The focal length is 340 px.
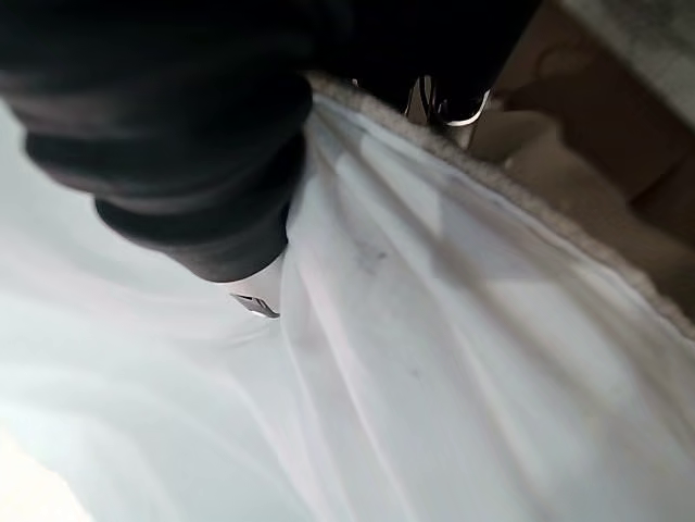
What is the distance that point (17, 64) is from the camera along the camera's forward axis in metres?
0.091

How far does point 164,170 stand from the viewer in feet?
0.368

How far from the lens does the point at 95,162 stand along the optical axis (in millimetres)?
113

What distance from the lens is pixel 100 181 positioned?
0.116m

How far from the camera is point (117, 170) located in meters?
0.113

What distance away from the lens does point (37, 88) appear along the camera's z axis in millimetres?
92

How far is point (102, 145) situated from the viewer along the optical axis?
110 mm

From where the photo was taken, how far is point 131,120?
0.101 meters

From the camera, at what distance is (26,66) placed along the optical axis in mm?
91
